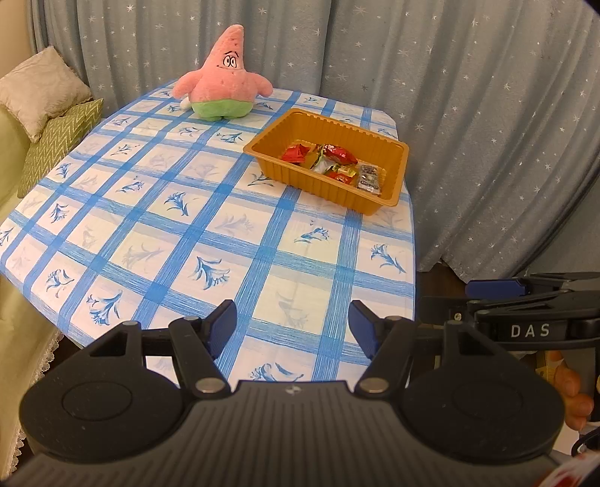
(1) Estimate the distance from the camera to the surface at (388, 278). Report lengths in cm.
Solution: 39.5
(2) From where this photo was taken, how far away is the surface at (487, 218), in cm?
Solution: 108.3
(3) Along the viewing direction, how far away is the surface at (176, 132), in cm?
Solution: 60.2
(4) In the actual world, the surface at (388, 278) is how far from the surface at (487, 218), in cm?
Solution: 104.5
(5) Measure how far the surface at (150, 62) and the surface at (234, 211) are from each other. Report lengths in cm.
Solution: 94.5
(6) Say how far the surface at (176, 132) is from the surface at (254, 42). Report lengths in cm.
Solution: 52.7
